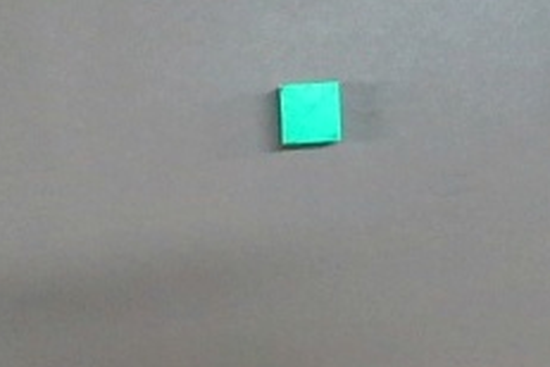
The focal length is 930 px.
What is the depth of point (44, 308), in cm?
60.3
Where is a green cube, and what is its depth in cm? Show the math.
Pixel: (308, 103)
Edges: (279, 114), (341, 114)
Apparent span = 341 − 279 = 62 px
Physical span ≈ 3.7 cm
Depth = focal length × physical span / apparent span = 930 × 3.7 / 62 = 55.5 cm
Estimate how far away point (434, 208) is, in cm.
58.2
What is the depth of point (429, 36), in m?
0.56
